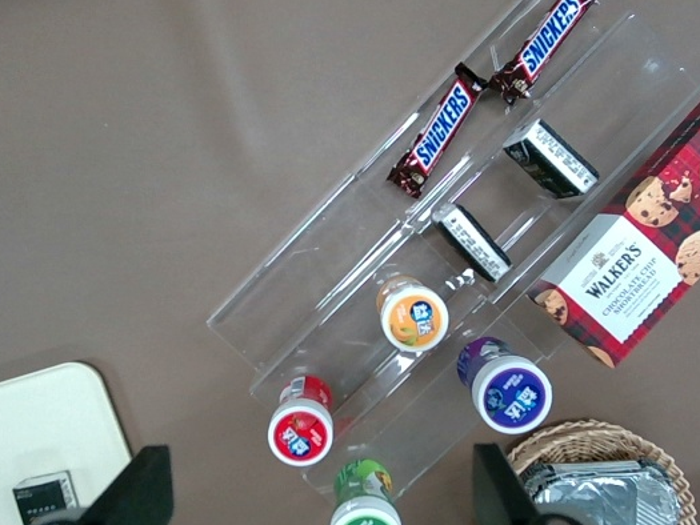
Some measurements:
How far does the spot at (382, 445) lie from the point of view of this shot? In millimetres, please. 572
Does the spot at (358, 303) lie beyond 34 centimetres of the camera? yep
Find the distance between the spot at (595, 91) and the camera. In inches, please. 22
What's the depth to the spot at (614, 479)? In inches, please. 20
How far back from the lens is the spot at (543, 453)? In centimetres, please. 55
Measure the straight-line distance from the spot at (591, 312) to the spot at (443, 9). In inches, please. 14
